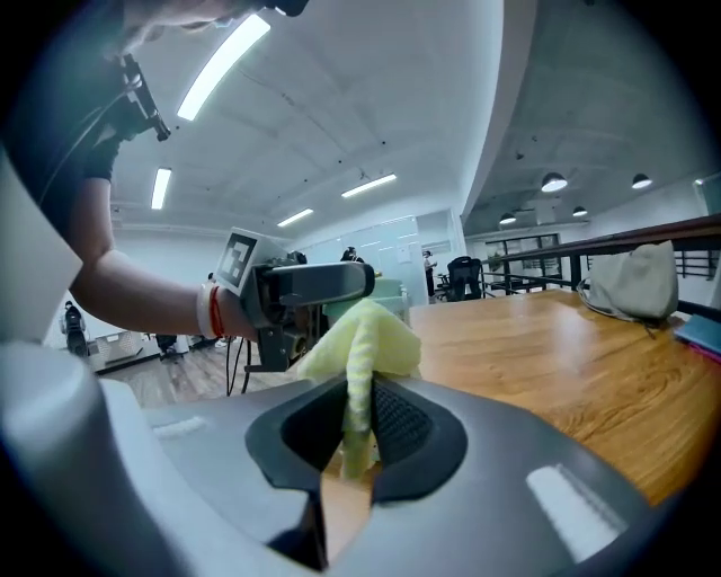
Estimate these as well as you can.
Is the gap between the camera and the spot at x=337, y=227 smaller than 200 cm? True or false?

false

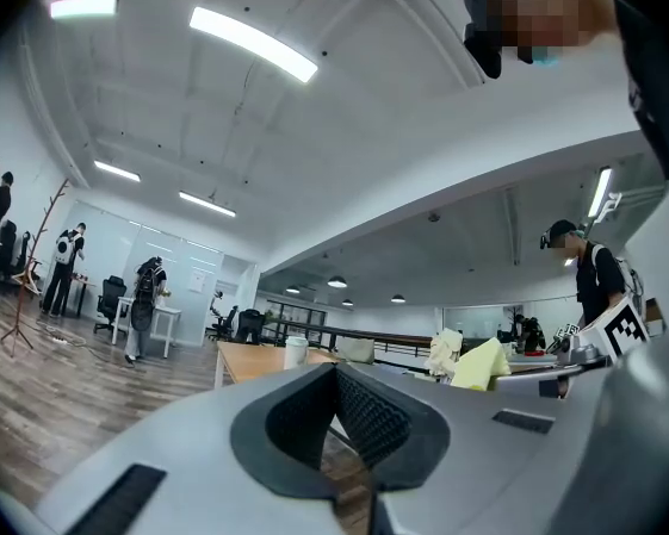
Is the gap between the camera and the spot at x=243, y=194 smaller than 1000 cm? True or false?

true

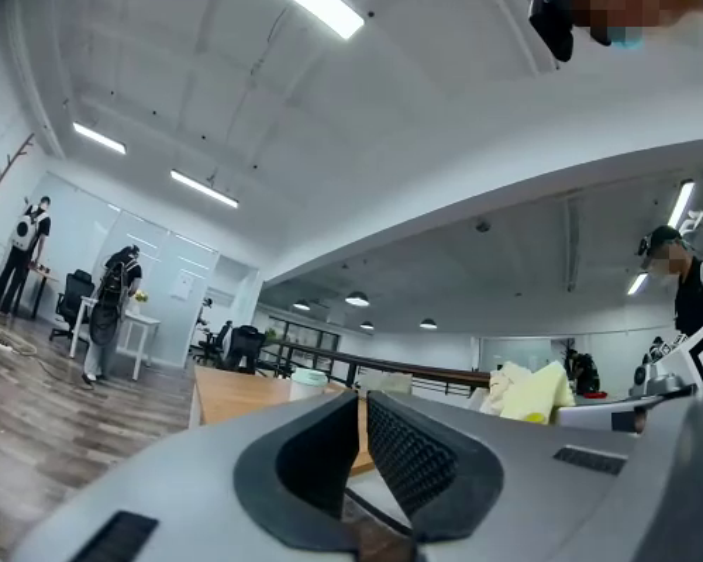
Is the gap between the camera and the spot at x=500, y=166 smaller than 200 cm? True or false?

true

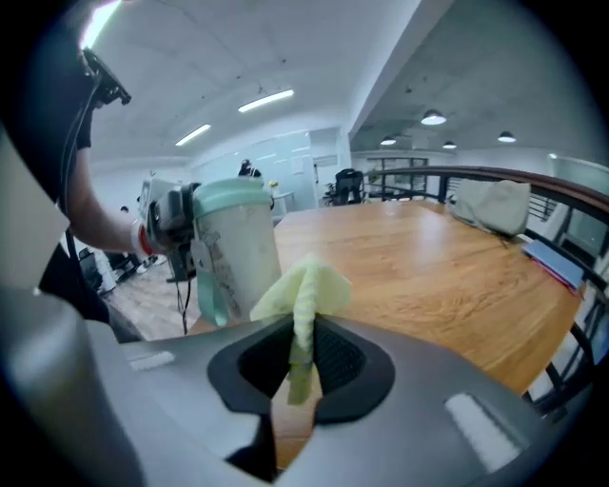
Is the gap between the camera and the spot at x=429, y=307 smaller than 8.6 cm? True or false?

false

